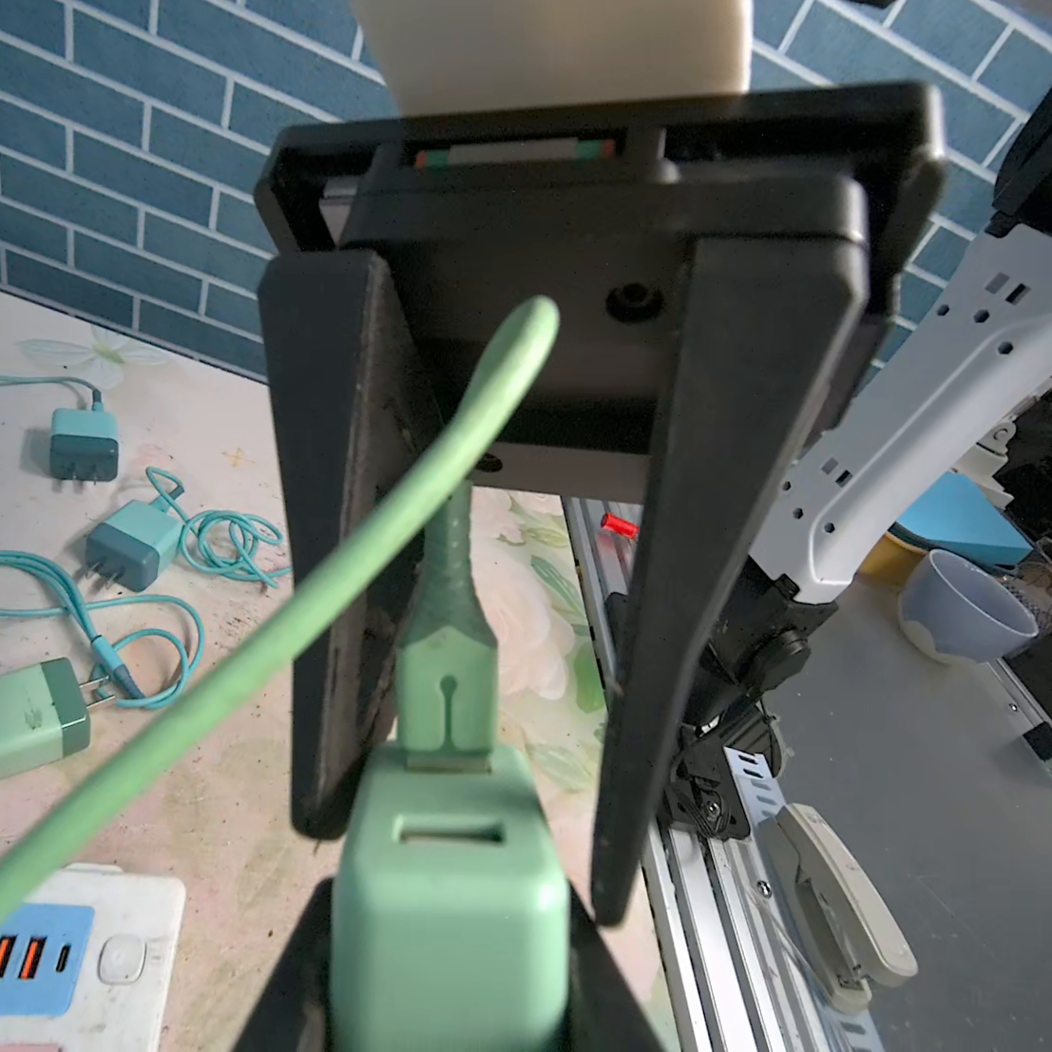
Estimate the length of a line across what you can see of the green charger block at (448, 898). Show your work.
Real size: about 2.5 cm
Opposite edges: (333, 896), (569, 901)
Size in pixels = sqrt((569 - 333)^2 + (901 - 896)^2) = 236 px
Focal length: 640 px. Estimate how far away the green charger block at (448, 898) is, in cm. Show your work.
Distance = focal length * real size / size in pixels = 640 * 2.5 / 236 = 6.8 cm
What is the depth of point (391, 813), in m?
0.079
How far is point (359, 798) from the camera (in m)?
0.084
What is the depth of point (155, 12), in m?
0.496
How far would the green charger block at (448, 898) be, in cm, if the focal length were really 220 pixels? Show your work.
Distance = focal length * real size / size in pixels = 220 * 2.5 / 236 = 2.3 cm
